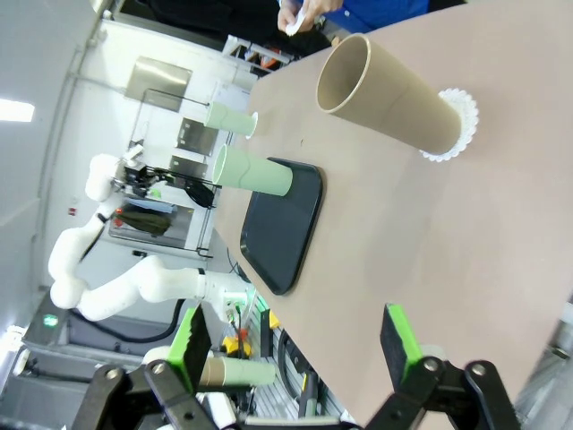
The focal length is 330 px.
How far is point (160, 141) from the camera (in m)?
3.975
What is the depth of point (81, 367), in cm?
290.4
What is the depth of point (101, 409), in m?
0.073
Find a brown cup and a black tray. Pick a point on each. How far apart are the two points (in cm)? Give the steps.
Brown cup: at (385, 94), depth: about 27.2 cm
Black tray: at (282, 225), depth: about 69.2 cm
Difference in the image plane: about 15.9 cm
Depth difference = 69.2 - 27.2 = 42.0 cm
Distance = sqrt(difference in the image plane^2 + depth difference^2) = sqrt(15.9^2 + 42.0^2) = 44.9 cm
